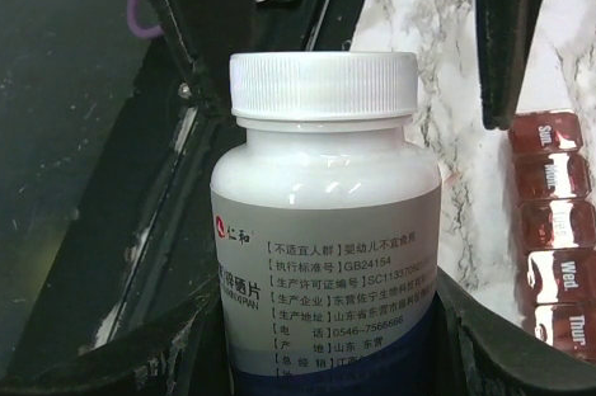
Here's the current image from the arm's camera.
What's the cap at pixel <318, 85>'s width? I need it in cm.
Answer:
It measures about 1.2 centimeters.
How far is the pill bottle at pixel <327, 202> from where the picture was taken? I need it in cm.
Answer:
About 8.8 centimeters.
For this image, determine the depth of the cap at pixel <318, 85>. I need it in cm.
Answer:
That's 8.7 centimeters.
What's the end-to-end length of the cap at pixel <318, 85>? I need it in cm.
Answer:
Around 3.6 centimeters long.
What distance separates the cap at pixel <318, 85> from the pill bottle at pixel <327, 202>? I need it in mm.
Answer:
Around 20 millimeters, point to point.
